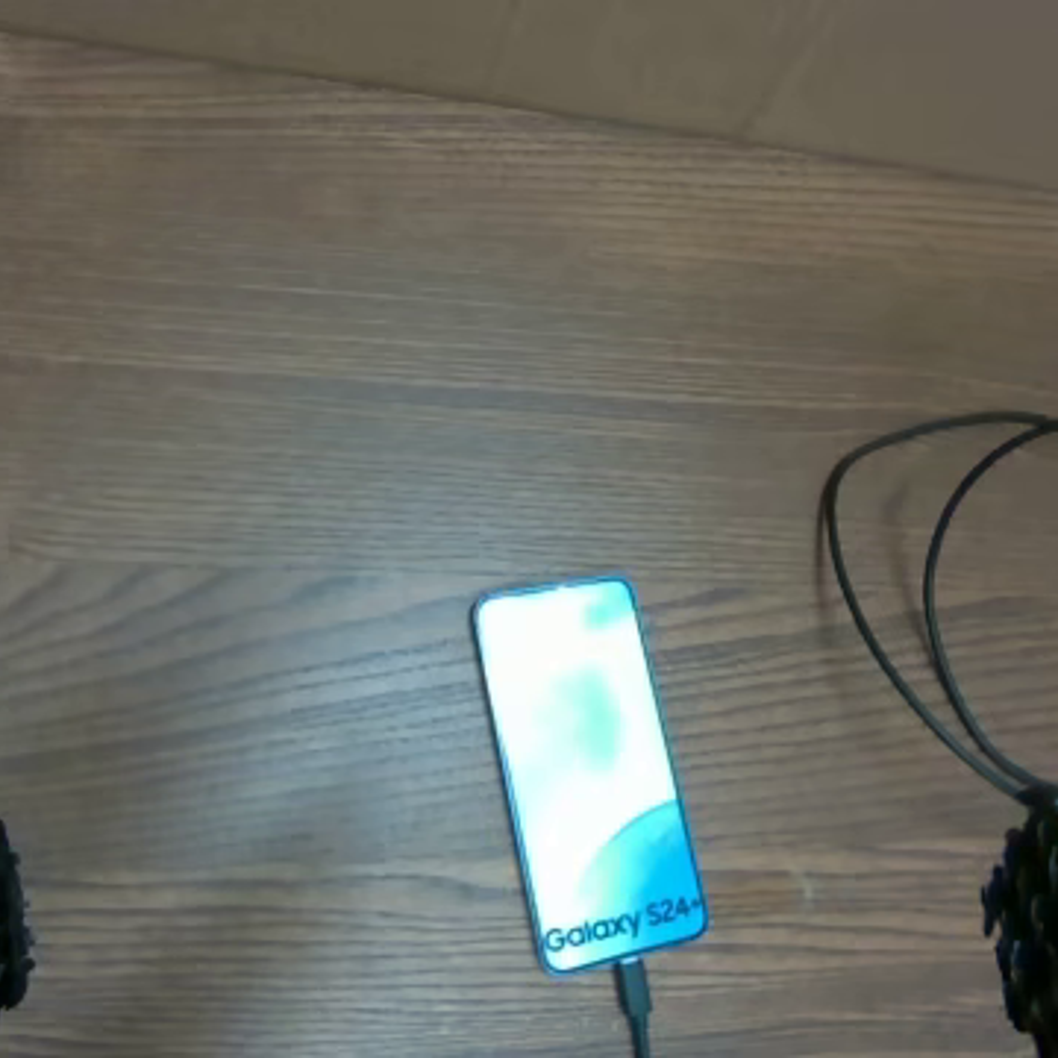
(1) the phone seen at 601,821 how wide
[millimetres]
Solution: The phone seen at 601,821: about 73 millimetres.
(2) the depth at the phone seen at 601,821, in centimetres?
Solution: 40.1 centimetres from the camera.
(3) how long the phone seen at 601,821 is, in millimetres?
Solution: Approximately 157 millimetres.
